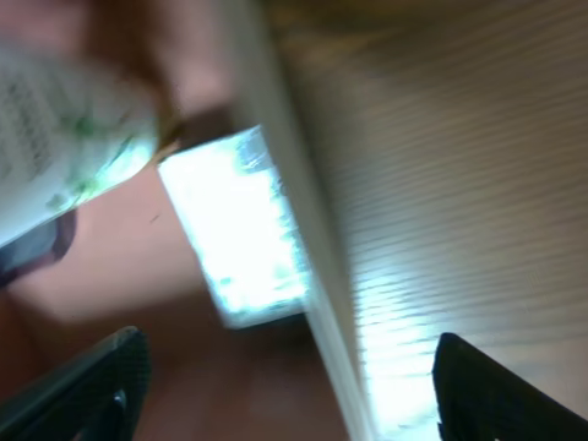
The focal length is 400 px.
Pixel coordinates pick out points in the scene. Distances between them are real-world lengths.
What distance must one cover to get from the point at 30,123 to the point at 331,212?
0.13 metres

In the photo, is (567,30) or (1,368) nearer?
(567,30)

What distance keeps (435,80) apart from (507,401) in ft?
0.48

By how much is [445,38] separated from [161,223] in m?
0.16

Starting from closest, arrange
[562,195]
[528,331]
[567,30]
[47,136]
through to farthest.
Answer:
[47,136] < [567,30] < [562,195] < [528,331]

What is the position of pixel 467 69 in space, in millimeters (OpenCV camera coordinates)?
(75, -66, 173)

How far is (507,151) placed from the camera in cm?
18.2

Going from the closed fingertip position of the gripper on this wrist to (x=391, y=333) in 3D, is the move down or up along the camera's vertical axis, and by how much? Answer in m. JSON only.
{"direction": "down", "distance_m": 0.027}

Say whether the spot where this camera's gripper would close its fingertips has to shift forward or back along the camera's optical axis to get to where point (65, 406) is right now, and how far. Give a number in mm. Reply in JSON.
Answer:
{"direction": "back", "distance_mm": 30}

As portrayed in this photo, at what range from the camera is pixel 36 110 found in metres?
0.10

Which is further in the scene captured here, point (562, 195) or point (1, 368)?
point (1, 368)

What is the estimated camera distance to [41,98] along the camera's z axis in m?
0.11

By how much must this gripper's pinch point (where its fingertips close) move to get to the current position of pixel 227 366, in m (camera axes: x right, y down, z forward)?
(-0.034, 0.045, 0.120)

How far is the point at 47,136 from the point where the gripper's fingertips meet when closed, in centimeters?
8.7

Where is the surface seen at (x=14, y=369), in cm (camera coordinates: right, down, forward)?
(-15.8, 8.4, 21.9)

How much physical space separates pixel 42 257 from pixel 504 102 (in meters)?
0.23

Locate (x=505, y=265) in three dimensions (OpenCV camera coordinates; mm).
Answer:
(105, 22, 198)

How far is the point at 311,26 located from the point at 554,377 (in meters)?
0.22

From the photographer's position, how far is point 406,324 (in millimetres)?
213

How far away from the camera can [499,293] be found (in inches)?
7.99

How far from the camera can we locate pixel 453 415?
0.276 ft

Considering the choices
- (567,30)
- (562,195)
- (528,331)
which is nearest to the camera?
(567,30)

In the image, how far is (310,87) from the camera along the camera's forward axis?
0.594ft

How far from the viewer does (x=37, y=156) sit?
101 mm

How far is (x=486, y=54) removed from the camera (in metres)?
0.17

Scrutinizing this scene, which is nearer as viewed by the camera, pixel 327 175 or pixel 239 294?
pixel 327 175

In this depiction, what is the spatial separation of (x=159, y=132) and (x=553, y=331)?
218mm
